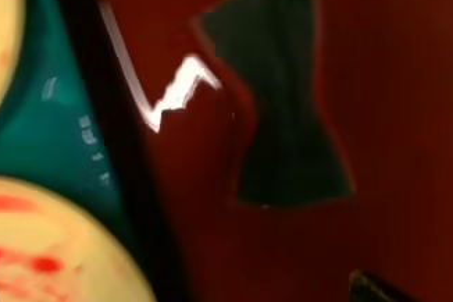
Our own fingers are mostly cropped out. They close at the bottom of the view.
Operator: Please give the horizontal and the vertical move that line up the jaws with the red tray at (423, 88).
A. 11.1 cm to the right and 0.5 cm up
B. 11.1 cm to the left and 0.5 cm up
Robot: A.
Operator: If the end effector travels 30 cm straight along where it's pointed, does it stop short of the red tray at (423, 88)?
A. No
B. Yes
Robot: A.
